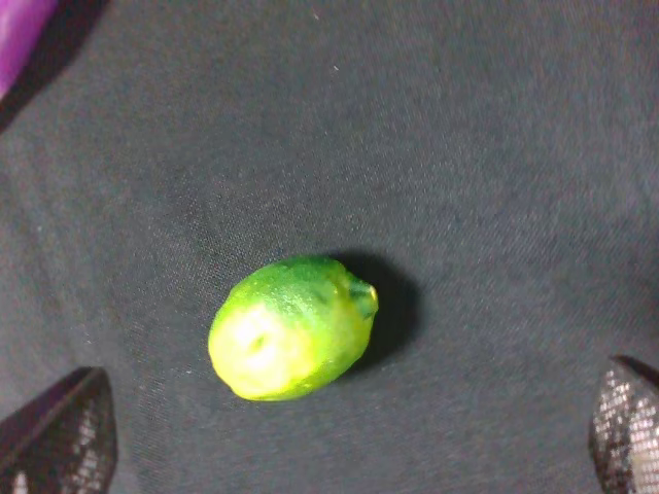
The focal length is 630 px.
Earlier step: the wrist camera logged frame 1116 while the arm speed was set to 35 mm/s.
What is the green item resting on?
A dark cloth surface.
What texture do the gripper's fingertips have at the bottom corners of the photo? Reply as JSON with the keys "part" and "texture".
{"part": "gripper fingertips", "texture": "bumpy, grid-like"}
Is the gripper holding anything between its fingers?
No, nothing is held.
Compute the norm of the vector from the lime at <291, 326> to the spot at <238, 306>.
It comes to 28 mm.
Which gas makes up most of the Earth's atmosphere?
Nitrogen makes up most of the Earth's atmosphere.
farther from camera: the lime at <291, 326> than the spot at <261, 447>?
No.
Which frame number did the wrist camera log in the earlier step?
The wrist camera logged frame 1116.
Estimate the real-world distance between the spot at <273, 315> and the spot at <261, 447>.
Somewhere around 107 mm.
